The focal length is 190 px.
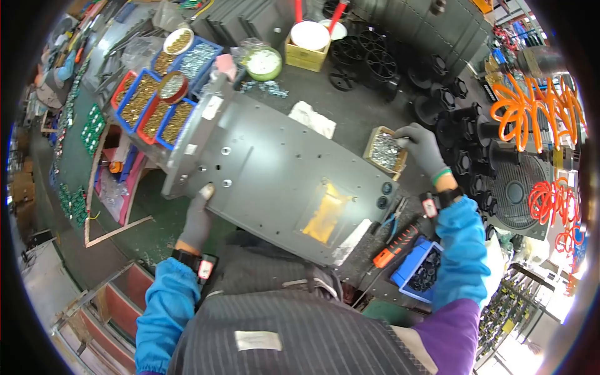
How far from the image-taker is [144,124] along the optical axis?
0.429 m

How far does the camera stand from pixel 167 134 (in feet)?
1.469

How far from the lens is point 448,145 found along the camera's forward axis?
498 mm

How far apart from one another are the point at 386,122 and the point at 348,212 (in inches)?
13.32

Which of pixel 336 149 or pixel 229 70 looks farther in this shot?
pixel 229 70

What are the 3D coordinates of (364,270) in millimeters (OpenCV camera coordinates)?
(214, 280, 571)

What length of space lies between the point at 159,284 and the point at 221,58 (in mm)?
560

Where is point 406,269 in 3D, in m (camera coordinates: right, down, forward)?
(0.366, 0.284, 0.542)

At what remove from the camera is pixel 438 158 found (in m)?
0.334

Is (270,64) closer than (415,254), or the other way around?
(270,64)

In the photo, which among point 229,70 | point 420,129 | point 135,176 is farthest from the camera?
point 135,176

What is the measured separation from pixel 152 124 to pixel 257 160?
41.3 centimetres

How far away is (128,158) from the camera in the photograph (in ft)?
2.657

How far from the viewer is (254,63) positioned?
46.1cm

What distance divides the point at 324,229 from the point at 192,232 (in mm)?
274

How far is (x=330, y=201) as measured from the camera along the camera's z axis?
39.1cm

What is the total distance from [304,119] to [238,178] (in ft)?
0.812

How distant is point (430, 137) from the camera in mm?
338

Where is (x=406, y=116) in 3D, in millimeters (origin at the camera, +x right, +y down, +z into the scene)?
(357, -235, 543)

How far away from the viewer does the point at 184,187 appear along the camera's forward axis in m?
0.355

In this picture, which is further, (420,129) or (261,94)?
(261,94)

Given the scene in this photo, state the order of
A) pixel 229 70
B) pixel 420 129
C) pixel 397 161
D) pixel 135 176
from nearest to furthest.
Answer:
pixel 420 129 → pixel 229 70 → pixel 397 161 → pixel 135 176

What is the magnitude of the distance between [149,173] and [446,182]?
4.753ft
